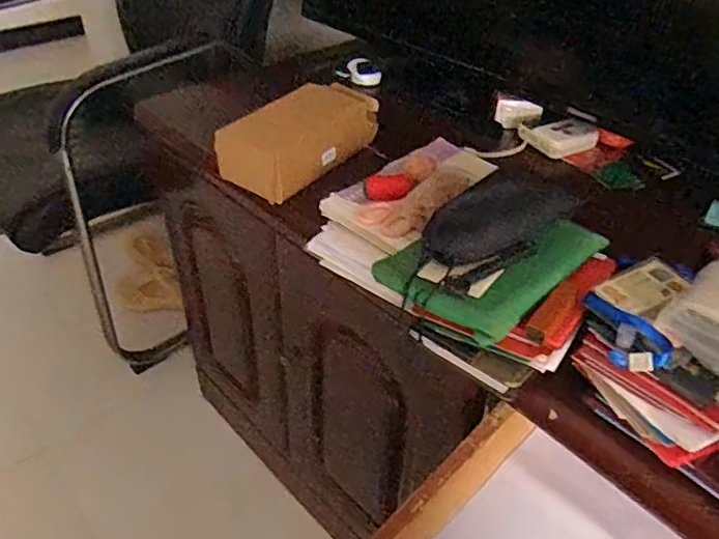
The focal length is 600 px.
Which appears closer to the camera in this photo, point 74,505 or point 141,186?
point 141,186

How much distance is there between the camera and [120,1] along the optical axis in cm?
145.8

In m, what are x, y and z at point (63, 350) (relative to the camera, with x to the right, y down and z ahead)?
(-0.648, 0.178, 1.304)

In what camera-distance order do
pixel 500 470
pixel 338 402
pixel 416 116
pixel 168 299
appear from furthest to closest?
1. pixel 168 299
2. pixel 416 116
3. pixel 338 402
4. pixel 500 470

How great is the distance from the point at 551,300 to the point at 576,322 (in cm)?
2.7

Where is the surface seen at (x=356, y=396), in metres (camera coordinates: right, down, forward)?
(-0.003, 0.167, 0.785)

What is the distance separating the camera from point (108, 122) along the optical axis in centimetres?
110.8

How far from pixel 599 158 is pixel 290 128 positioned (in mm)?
399

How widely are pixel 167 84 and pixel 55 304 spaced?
0.539 m

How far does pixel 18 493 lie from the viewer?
128.7cm

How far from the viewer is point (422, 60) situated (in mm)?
953

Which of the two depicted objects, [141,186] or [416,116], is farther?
[141,186]

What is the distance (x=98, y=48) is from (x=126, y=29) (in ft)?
2.394

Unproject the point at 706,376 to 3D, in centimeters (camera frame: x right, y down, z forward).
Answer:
(25.0, 7.7, 43.0)

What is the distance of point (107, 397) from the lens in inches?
53.03

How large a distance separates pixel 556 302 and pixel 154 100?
915 mm

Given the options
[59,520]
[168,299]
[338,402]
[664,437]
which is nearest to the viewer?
[664,437]

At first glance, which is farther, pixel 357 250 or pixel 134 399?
pixel 134 399

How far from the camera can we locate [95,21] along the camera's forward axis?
2063 mm

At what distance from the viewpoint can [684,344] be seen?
17.43 inches

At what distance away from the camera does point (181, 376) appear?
1.398 metres

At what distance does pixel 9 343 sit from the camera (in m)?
1.261

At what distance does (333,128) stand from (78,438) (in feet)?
3.320
